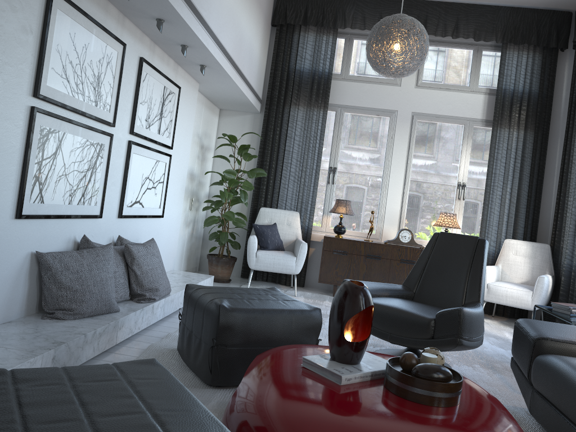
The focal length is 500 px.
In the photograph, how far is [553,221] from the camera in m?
5.34

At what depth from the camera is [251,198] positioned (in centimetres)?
572

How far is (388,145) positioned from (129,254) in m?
3.39

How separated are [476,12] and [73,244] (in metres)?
4.69

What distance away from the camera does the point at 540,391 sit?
217 cm

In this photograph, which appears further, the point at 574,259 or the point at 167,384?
the point at 574,259

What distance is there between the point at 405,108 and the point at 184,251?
287 centimetres

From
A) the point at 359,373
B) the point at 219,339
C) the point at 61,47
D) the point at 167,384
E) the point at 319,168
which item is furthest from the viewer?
the point at 319,168

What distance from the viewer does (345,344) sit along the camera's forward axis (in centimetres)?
169

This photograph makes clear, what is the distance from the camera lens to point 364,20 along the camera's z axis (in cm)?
548

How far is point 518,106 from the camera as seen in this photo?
17.5 feet

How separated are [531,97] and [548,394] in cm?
401

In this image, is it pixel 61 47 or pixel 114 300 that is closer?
pixel 61 47

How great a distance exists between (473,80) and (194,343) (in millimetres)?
4438

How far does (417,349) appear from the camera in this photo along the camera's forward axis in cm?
299

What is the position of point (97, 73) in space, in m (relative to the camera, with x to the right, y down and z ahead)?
(-1.07, -0.69, 2.80)

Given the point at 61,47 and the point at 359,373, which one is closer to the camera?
the point at 359,373

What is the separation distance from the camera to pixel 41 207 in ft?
8.02

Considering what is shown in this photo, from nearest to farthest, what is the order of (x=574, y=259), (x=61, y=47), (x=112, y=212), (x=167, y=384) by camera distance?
1. (x=167, y=384)
2. (x=61, y=47)
3. (x=112, y=212)
4. (x=574, y=259)

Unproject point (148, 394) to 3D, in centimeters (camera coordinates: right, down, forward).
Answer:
(-32, 46, 116)

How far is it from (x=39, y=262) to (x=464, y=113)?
4550 mm

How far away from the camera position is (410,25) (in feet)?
12.8

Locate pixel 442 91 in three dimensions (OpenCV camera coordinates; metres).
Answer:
(1.71, -1.16, 5.53)
